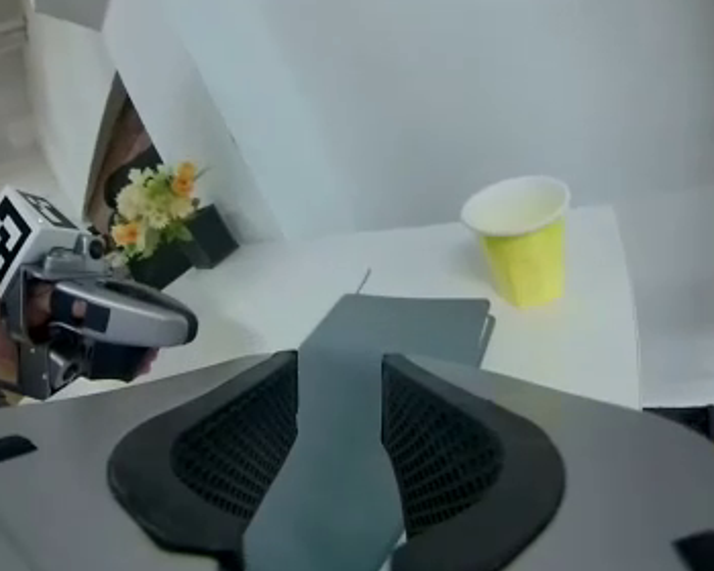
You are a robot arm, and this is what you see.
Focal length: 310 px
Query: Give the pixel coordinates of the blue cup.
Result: not in frame
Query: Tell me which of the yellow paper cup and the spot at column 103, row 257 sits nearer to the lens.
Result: the yellow paper cup
